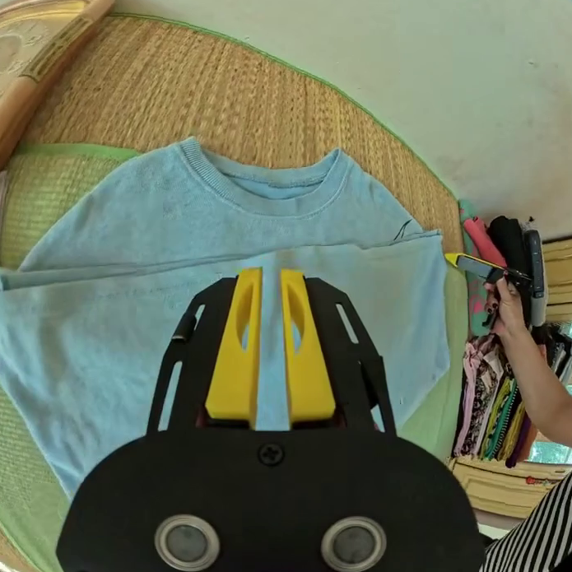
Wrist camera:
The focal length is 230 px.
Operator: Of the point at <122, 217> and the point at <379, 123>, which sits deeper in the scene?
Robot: Looks like the point at <379, 123>.
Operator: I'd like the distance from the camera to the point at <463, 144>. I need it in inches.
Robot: Its depth is about 18.4 in.
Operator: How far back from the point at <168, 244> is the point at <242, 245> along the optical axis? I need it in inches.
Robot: About 1.7 in.
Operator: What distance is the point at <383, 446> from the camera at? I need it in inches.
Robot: About 1.9 in.
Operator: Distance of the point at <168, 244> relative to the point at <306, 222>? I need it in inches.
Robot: My estimate is 7.2 in.
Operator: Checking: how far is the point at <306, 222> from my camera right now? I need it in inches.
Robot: 12.3 in.
